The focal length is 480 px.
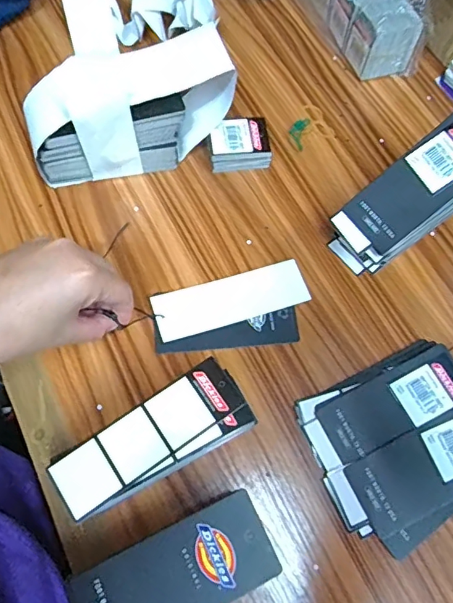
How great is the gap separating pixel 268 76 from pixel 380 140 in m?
0.126

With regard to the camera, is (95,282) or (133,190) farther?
(133,190)

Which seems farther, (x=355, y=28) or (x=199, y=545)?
(x=355, y=28)

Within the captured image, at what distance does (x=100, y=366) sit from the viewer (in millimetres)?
353

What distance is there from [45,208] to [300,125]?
0.782ft

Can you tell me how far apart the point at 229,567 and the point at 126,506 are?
0.087 m

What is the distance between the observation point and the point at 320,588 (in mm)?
311

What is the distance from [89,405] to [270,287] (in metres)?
0.162

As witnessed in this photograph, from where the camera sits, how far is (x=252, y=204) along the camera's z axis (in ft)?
1.360

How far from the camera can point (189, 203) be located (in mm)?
414

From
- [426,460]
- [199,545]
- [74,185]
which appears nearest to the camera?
[199,545]

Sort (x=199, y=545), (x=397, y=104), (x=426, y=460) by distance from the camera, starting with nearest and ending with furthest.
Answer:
1. (x=199, y=545)
2. (x=426, y=460)
3. (x=397, y=104)

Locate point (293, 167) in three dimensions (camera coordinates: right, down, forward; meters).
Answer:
(0.060, -0.119, 0.431)

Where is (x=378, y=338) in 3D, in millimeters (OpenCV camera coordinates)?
(117, 28, 374)

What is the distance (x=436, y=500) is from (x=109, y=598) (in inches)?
8.37

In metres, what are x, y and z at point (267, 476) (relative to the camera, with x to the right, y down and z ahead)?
(0.028, 0.120, 0.333)

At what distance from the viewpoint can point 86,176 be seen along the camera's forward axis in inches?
15.99

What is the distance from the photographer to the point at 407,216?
0.357 m

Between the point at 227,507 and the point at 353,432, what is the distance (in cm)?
10.8

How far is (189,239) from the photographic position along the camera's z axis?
1.314ft

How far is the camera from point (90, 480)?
0.336 meters

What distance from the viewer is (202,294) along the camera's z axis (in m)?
0.376

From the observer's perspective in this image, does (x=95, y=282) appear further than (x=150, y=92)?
No
